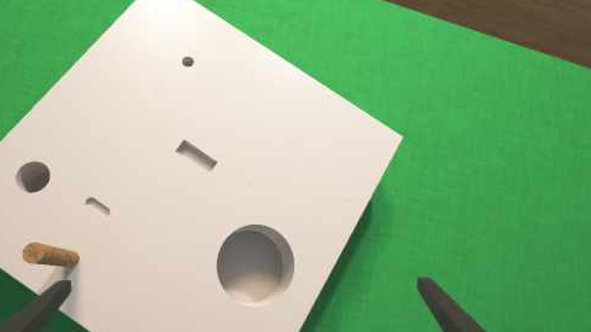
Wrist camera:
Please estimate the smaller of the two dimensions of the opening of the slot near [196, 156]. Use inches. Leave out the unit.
0.4
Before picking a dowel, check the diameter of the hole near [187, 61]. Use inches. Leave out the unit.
0.3
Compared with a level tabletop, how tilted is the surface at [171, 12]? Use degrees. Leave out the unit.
0
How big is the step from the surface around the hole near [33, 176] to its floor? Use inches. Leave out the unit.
1.2
